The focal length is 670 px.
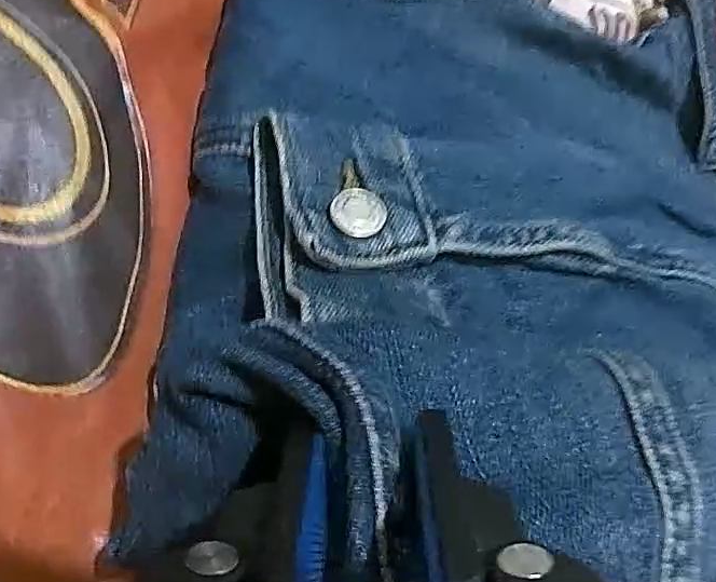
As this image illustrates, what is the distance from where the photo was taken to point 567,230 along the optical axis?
0.690ft

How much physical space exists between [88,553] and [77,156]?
112 millimetres

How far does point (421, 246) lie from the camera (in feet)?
0.60

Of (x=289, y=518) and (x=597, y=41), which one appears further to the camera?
(x=597, y=41)

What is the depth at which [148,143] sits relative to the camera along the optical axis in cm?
19.8

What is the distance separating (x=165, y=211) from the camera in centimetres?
19.8

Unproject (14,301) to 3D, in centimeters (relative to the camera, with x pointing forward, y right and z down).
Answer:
(16.1, -9.2, 0.4)

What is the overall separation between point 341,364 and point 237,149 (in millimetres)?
106

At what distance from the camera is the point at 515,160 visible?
0.23m

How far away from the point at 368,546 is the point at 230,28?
0.19 metres

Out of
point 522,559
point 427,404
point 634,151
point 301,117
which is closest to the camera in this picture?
point 522,559

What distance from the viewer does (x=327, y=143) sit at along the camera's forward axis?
192 millimetres

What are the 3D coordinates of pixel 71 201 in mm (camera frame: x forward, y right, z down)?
(177, -83, -25)

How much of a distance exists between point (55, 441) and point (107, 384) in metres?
0.02

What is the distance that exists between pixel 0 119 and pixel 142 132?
0.154ft

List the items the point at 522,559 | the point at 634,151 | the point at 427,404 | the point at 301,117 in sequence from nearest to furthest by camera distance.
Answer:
the point at 522,559, the point at 427,404, the point at 301,117, the point at 634,151

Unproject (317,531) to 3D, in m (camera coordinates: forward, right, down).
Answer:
(0.089, -0.006, 0.034)

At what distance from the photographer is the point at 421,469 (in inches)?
3.93

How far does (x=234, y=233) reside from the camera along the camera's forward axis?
18.3 cm

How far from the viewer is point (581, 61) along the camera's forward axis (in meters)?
0.28

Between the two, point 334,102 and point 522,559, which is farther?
point 334,102

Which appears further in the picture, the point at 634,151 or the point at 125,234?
the point at 634,151

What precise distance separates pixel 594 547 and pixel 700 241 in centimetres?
19.3
